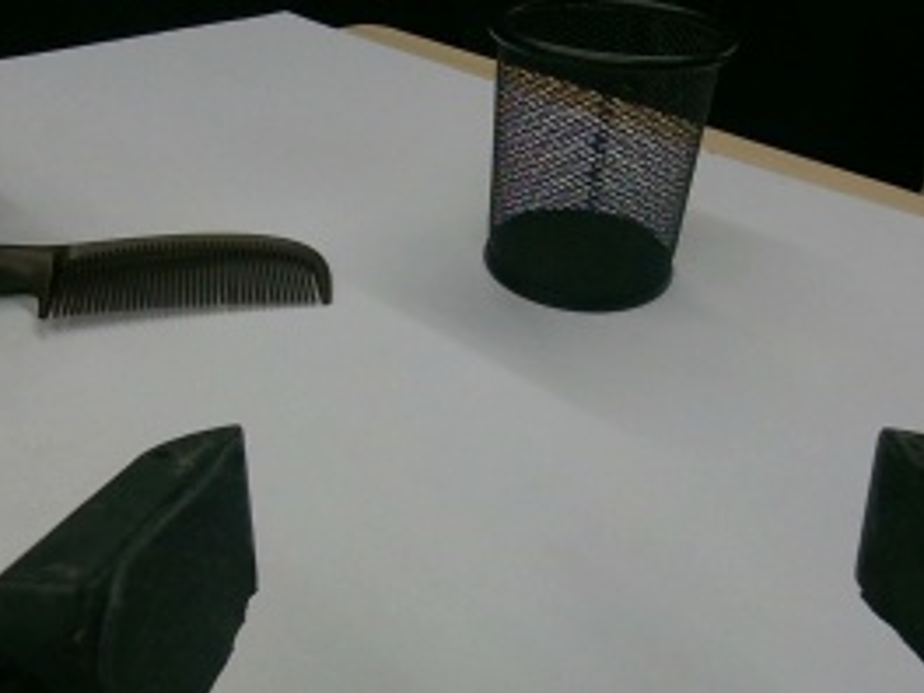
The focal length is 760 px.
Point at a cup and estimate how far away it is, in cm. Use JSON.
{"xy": [607, 61], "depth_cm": 24.4}
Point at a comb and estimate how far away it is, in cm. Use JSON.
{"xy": [197, 271], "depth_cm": 30.7}
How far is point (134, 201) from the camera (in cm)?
36.0
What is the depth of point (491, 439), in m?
0.25
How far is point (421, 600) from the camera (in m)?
0.20
